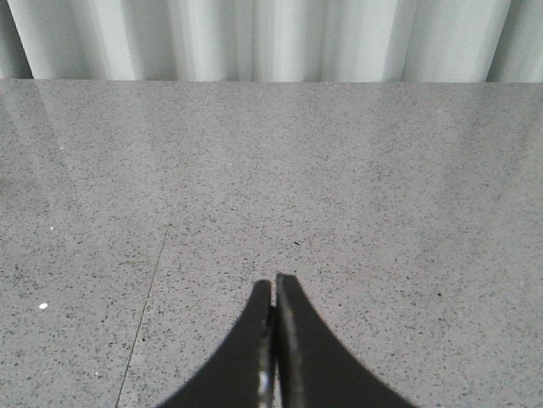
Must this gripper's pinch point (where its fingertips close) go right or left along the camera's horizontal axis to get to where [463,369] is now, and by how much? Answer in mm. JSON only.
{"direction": "right", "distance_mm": 134}

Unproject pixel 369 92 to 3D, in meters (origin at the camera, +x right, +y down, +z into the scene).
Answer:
(0.155, -0.156, 0.644)

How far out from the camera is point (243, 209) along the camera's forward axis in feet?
1.397

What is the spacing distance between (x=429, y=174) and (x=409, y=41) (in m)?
0.279

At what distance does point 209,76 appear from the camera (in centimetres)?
66.7

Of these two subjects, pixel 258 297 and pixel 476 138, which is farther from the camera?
pixel 476 138

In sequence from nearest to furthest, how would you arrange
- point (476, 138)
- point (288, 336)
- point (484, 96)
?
point (288, 336)
point (476, 138)
point (484, 96)

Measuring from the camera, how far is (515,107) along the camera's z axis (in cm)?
61.0

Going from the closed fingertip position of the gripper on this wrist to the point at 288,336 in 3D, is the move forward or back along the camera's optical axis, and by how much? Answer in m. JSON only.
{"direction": "back", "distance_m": 0.032}

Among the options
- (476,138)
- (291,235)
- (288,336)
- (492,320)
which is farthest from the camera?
(476,138)

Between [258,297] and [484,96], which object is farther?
[484,96]

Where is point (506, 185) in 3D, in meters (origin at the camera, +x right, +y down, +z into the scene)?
(0.260, -0.009, 0.462)

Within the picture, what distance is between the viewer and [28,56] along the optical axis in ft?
2.116

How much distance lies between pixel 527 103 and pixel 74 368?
0.661 metres

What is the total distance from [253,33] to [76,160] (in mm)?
325

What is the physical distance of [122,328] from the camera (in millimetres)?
318

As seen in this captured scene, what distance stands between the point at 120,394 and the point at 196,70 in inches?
19.97

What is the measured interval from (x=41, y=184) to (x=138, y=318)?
22.2 cm

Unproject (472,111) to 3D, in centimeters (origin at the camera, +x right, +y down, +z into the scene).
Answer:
(28.9, -11.7, 59.8)

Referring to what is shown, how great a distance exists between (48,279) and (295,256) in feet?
0.691

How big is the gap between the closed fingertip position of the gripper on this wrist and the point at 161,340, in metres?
0.224

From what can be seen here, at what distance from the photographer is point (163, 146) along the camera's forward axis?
516mm

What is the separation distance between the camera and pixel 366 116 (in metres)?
0.585

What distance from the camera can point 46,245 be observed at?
0.384 metres

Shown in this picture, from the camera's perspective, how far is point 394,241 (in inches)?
15.47

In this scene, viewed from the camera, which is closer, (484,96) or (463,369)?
(463,369)

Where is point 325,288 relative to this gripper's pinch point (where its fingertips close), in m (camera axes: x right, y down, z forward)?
(0.044, 0.047, 0.232)
